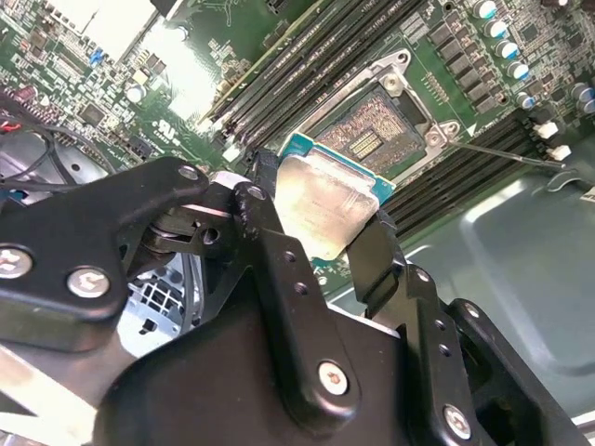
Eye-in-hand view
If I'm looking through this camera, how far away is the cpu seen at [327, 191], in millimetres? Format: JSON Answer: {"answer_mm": 139}
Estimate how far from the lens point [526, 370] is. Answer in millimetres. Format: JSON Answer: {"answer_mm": 96}
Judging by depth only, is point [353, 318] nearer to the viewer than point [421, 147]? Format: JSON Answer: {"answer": true}
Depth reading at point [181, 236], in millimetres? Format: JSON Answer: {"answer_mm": 103}
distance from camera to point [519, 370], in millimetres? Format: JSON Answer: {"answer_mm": 95}
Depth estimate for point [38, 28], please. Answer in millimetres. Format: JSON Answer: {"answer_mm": 201}
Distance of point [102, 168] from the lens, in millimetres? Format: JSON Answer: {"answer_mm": 252}
